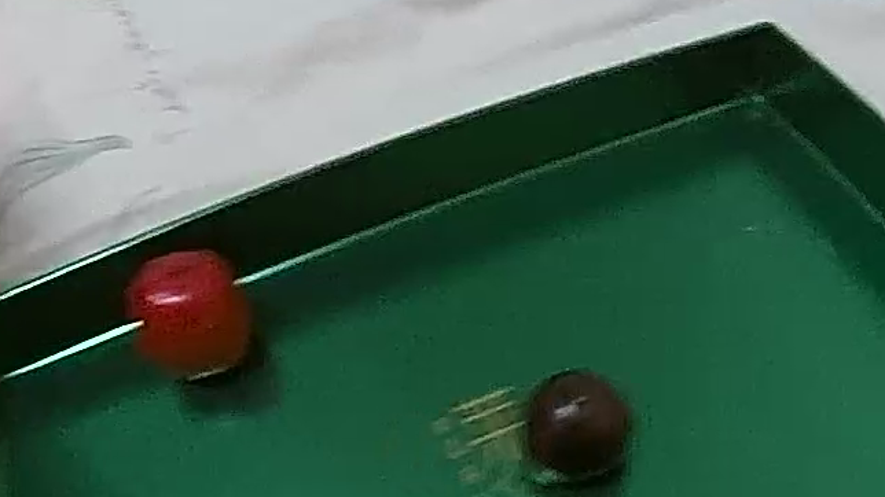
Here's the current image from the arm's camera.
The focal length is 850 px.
Question: Taking the red fruit at (186, 304) as reference, does the dark fruit at (575, 415) lie to the right or left of it in the picture?
Answer: Right

Question: To put the red fruit at (186, 304) at the dark fruit at (575, 415), which way in the frame must it move? Answer with up or down.
Answer: Down

Question: Check this for me: is the red fruit at (186, 304) wider than 1 centimeter? Write 1 for yes and 0 for no.
Answer: 1

Question: width of the dark fruit at (575, 415) less than 4.3 centimeters? Write 1 for yes and 0 for no.
Answer: 1

